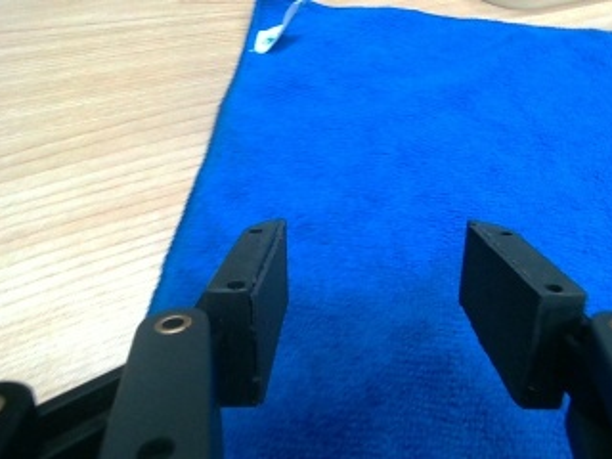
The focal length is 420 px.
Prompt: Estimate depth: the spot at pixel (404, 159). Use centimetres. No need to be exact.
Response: Somewhere near 18 cm.

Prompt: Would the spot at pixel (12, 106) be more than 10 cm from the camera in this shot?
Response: yes

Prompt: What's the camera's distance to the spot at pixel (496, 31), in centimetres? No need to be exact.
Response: The camera is 23 cm from the spot at pixel (496, 31).

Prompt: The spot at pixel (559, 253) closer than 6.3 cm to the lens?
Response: no

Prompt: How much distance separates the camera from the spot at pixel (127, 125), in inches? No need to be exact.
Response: It's roughly 8 in from the lens.

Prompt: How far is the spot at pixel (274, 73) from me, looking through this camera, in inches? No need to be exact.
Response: 8 in, roughly.

